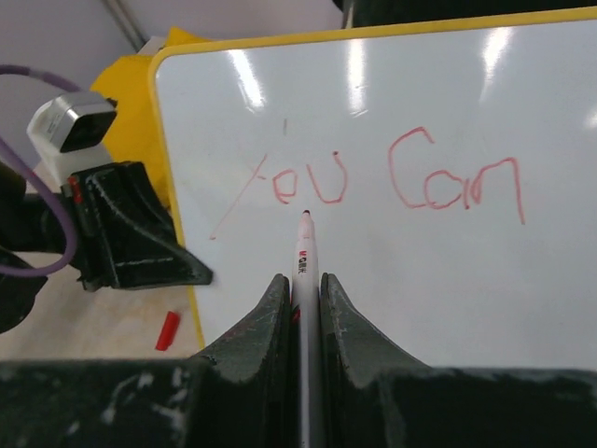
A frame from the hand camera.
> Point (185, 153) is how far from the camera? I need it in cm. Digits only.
31.5
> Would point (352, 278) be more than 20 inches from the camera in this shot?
no
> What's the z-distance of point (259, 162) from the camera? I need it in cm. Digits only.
29.5
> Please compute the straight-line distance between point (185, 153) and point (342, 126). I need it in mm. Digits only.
127
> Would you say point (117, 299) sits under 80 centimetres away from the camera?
yes
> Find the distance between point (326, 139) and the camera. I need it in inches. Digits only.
10.7
